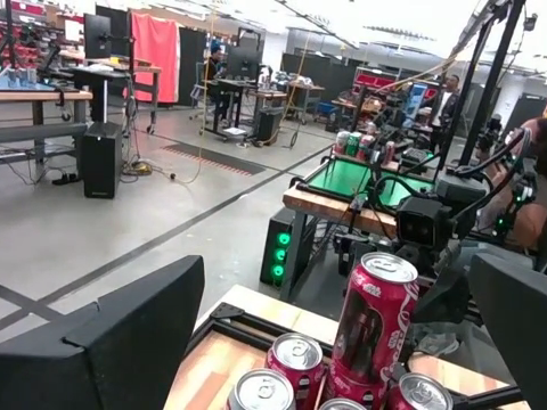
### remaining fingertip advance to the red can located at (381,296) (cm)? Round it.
19 cm

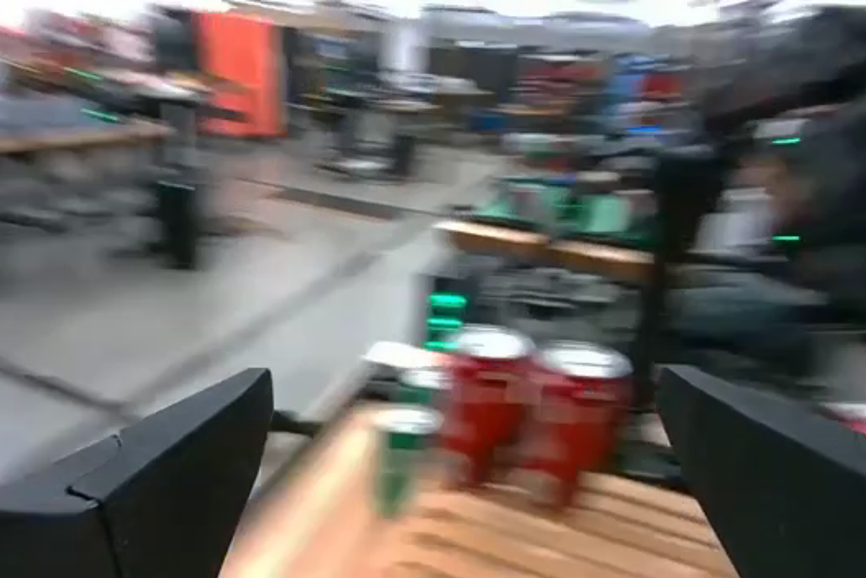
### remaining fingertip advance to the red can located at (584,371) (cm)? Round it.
24 cm

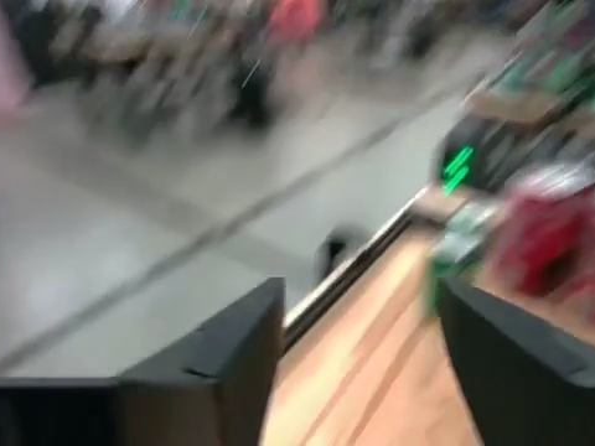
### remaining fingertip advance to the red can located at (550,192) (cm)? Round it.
23 cm

